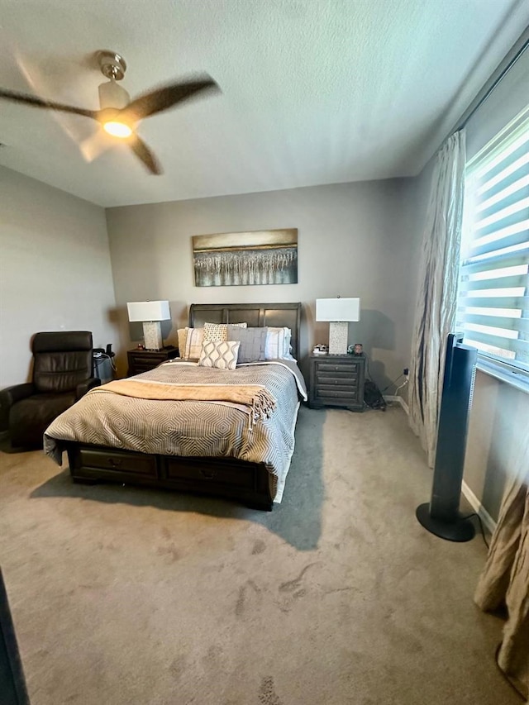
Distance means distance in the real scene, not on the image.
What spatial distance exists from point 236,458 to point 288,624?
82cm

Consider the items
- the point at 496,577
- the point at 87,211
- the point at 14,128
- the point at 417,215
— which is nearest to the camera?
the point at 496,577

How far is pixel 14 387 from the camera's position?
9.47 feet

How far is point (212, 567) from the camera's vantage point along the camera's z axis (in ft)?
4.99

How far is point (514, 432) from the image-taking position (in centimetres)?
152

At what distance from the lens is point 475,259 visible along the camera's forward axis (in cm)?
210

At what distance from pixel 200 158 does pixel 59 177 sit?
1705mm

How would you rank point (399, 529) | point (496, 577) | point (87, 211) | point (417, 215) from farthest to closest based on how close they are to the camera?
point (87, 211), point (417, 215), point (399, 529), point (496, 577)

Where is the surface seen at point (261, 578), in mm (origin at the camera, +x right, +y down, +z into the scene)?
(-15, 1139, 1447)

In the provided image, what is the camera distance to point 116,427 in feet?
6.50

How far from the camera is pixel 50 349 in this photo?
10.8 feet

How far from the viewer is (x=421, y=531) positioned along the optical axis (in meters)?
1.72

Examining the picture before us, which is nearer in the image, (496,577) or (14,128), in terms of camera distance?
(496,577)

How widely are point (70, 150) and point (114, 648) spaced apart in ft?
11.9

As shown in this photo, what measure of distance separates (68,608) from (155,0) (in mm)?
2884

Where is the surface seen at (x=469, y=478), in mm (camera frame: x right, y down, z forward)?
(1433, 877, 2008)

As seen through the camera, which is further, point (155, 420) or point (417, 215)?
point (417, 215)

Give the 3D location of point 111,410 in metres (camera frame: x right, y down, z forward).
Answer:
(-1.08, 0.41, 2.03)

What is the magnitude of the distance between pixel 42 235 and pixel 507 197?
14.4 feet

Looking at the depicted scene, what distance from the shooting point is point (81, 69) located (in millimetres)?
1749

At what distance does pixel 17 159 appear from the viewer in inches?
111

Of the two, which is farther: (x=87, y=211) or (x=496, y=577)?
(x=87, y=211)

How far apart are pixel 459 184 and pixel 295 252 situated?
6.49 feet
